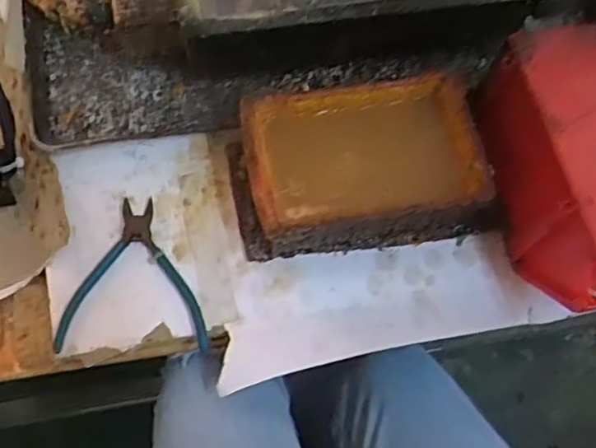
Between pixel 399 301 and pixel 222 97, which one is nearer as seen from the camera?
pixel 399 301

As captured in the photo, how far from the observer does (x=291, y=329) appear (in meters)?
0.543

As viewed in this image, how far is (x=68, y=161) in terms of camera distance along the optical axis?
595 mm

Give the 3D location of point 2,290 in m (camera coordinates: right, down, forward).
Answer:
(-0.266, 0.060, 0.569)

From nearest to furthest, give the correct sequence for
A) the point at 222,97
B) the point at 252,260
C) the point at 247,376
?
1. the point at 247,376
2. the point at 252,260
3. the point at 222,97

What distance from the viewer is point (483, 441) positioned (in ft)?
1.991

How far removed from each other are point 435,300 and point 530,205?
117mm

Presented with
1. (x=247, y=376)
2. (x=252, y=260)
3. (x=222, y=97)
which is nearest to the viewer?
(x=247, y=376)

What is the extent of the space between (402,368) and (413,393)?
0.086 feet

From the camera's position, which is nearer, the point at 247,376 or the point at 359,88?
the point at 247,376

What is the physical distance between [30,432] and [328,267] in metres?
0.856

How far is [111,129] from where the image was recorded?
0.609m

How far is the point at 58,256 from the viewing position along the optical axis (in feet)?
1.828

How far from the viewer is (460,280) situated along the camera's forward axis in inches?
22.93

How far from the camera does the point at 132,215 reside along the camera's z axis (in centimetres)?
57.5

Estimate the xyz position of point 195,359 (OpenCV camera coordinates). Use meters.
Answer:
(-0.091, 0.120, 0.563)

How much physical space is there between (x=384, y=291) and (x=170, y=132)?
251mm

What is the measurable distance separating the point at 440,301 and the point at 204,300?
212mm

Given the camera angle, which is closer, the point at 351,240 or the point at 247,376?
the point at 247,376

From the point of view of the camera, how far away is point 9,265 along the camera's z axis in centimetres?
57.7

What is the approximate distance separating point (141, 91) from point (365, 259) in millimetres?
275

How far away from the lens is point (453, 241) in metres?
0.602

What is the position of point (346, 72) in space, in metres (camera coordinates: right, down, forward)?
(0.051, -0.156, 0.655)
